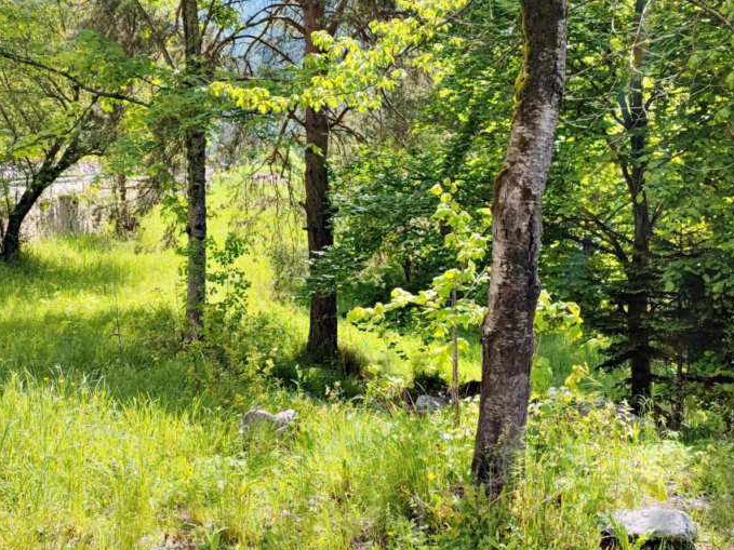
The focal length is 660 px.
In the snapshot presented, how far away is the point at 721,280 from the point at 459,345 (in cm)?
498

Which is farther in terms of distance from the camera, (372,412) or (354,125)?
(354,125)

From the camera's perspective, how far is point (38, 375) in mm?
7856

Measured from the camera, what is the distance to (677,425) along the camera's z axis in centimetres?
842

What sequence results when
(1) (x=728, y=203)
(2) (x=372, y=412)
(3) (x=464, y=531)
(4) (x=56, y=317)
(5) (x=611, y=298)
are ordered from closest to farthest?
1. (3) (x=464, y=531)
2. (2) (x=372, y=412)
3. (1) (x=728, y=203)
4. (5) (x=611, y=298)
5. (4) (x=56, y=317)

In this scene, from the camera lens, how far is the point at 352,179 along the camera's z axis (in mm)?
11912

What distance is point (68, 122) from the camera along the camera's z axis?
461 inches

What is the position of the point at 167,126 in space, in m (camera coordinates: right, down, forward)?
(-3.01, -2.24, 9.98)

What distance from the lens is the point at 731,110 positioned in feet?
24.2

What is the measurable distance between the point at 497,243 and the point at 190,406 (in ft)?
13.2

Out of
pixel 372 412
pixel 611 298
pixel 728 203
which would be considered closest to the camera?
pixel 372 412

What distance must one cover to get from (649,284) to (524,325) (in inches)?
249

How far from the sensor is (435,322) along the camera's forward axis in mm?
4811

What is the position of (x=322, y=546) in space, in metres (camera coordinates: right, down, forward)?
(-0.23, 1.44, 3.57)

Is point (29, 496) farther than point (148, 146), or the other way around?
point (148, 146)

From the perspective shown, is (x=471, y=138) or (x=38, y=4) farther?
(x=38, y=4)

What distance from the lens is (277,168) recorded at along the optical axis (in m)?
12.1

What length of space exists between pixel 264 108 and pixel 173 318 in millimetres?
5916

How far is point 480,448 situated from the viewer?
3.86 meters

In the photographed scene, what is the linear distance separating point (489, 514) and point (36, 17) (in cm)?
1093

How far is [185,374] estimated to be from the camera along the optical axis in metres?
8.19

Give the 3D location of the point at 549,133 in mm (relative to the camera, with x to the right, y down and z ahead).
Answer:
(1012, -784, 3622)

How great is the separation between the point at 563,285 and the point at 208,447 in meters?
6.22
